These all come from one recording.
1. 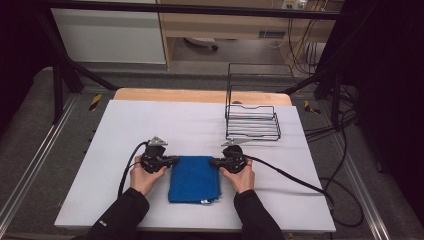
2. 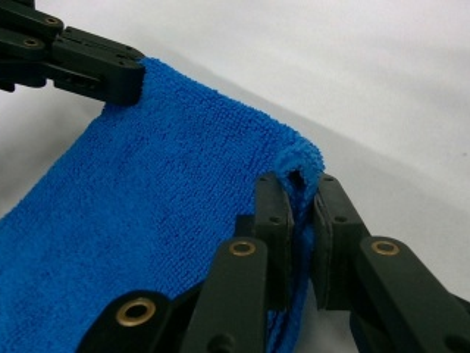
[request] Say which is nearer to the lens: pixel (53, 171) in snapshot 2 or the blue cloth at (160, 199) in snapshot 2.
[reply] The blue cloth at (160, 199) in snapshot 2
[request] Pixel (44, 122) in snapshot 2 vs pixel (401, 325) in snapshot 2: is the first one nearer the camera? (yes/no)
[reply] No
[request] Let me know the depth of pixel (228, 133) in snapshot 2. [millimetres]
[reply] 136 millimeters
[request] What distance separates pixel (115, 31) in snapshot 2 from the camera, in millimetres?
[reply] 271 millimeters
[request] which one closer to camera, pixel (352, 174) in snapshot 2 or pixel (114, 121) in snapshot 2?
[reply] Pixel (352, 174) in snapshot 2
